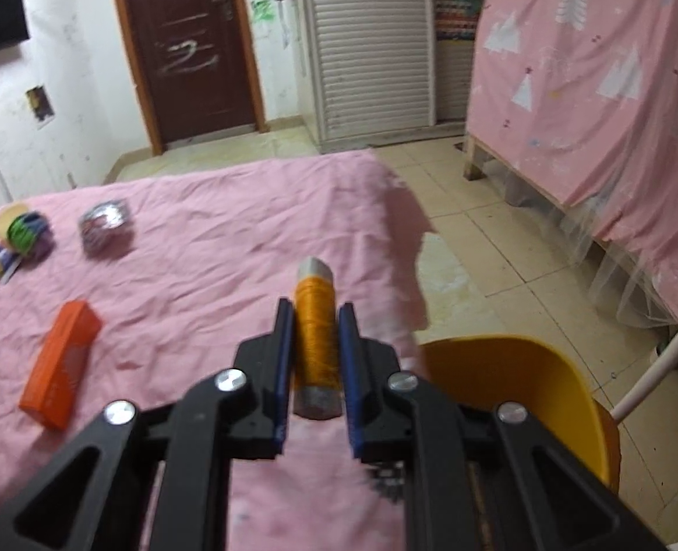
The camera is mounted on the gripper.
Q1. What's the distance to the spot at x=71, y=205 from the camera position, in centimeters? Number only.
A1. 34.9

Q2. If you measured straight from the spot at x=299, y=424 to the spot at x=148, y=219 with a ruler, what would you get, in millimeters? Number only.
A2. 260

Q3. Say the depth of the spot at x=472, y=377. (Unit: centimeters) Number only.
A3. 35.5

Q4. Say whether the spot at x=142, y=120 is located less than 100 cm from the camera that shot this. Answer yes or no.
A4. No.

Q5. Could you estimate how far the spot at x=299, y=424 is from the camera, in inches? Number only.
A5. 6.1

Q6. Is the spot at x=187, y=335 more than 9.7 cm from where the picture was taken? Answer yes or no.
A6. Yes.

